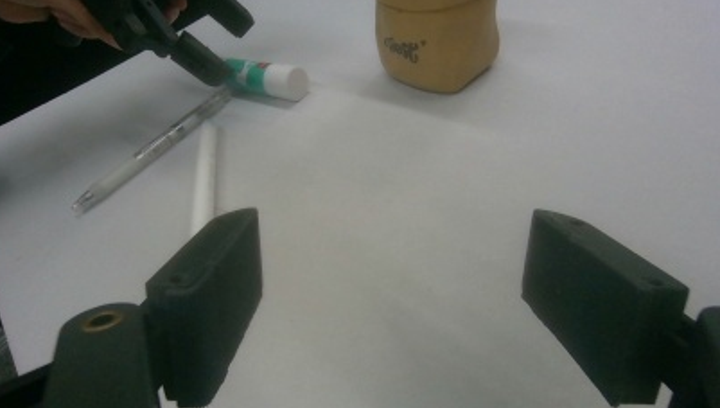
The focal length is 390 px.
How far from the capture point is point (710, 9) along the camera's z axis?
27.0cm

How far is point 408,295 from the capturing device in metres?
0.174

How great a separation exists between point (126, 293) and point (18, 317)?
68 millimetres

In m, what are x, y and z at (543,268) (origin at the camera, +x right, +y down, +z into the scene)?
(0.043, 0.015, 0.092)

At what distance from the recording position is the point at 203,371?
2.67 inches

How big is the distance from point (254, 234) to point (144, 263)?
6.66 inches

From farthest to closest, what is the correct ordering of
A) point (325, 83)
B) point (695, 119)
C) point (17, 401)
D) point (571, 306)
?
1. point (325, 83)
2. point (695, 119)
3. point (571, 306)
4. point (17, 401)

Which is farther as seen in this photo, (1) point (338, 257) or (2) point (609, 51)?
(2) point (609, 51)

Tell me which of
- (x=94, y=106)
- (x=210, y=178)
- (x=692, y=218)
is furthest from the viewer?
(x=94, y=106)

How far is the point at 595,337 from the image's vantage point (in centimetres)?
7.6

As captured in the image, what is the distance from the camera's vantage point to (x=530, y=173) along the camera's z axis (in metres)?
0.206

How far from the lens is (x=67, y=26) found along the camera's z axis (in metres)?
0.297

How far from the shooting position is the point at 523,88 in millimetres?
257

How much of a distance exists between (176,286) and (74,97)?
47.0cm

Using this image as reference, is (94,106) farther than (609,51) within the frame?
Yes

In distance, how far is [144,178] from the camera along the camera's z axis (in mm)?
286

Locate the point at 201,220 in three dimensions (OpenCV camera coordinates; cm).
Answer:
(-9.3, 1.0, 23.0)

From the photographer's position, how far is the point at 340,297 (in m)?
0.181

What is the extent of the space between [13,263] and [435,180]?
0.276 metres

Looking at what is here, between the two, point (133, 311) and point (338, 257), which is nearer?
point (133, 311)

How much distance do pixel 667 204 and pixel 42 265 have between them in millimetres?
350

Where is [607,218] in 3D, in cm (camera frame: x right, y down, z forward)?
(11.3, 0.7, 17.8)

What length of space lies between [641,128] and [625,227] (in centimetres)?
7.2
